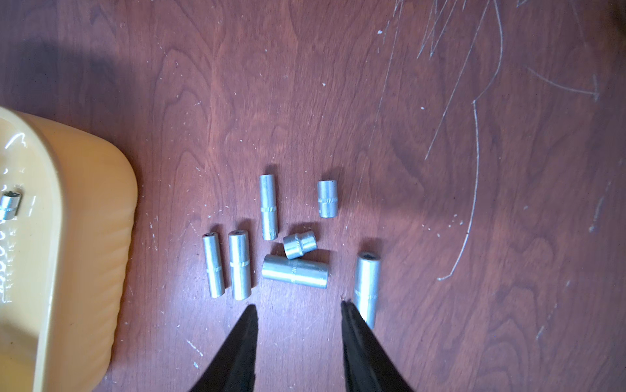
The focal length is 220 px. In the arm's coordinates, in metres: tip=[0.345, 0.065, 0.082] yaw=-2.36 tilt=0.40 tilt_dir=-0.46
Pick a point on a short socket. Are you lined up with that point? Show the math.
Short socket: at (298, 244)
Where the gripper would land: (317, 262)
Gap right in the image: about -0.013 m
Gap up in the image: about 0.013 m
Image right, in the arm's axes = (cos(yaw), sin(yaw)) = (cos(-2.36), sin(-2.36)) = (-0.710, -0.704)
Image up, in the arm's axes = (-sin(yaw), cos(yaw)) = (0.704, -0.710)
Move = gap right * image right + gap up * image up = -0.013 * (-0.710, -0.704) + 0.013 * (0.704, -0.710) = (0.018, 0.000) m
New position = tip + move = (0.345, 0.065) + (0.018, 0.000) = (0.363, 0.065) m
Length of the move = sqrt(0.018^2 + 0.000^2) = 0.018 m
Lined up (within 0.02 m)? 0.018 < 0.02, so yes
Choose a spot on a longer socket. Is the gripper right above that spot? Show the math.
Longer socket: at (266, 180)
Where the gripper would land: (317, 262)
Gap right in the image: about -0.037 m
Gap up in the image: about 0.054 m
Image right, in the arm's axes = (cos(yaw), sin(yaw)) = (cos(-2.36), sin(-2.36)) = (-0.710, -0.704)
Image up, in the arm's axes = (-sin(yaw), cos(yaw)) = (0.704, -0.710)
Move = gap right * image right + gap up * image up = -0.037 * (-0.710, -0.704) + 0.054 * (0.704, -0.710) = (0.064, -0.012) m
New position = tip + move = (0.345, 0.065) + (0.064, -0.012) = (0.409, 0.053) m
Length of the move = sqrt(0.064^2 + (-0.012)^2) = 0.065 m
Lined up (within 0.02 m)? 0.065 >= 0.02, so no
